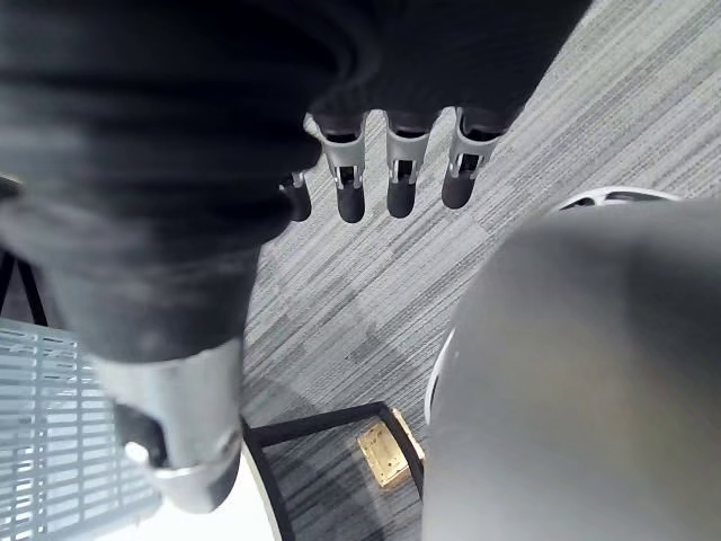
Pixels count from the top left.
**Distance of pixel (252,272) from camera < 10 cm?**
Yep

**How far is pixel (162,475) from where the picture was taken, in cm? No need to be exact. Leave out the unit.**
7

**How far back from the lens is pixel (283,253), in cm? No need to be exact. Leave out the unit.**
104

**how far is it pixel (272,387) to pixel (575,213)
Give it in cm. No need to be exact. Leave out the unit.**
88

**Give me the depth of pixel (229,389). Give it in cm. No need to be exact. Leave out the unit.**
7

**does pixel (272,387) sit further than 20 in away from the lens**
Yep

